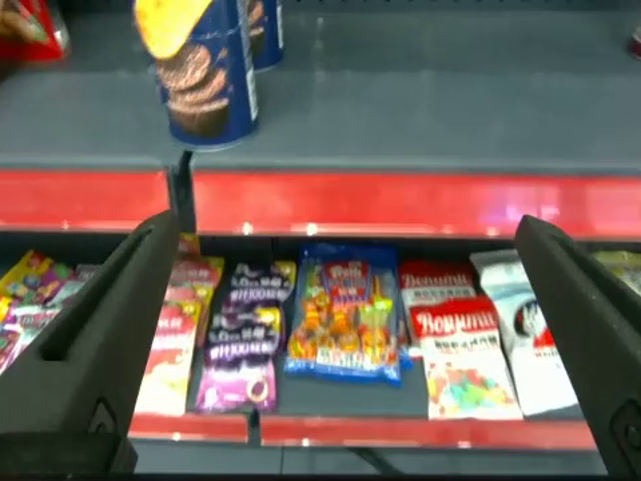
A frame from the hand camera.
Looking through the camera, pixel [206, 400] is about 0.573 m away.
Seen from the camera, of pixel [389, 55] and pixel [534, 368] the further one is pixel [534, 368].
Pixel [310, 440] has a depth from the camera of 0.586 m.
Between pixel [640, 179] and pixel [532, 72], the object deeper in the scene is pixel [532, 72].
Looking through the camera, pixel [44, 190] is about 0.293 m away.
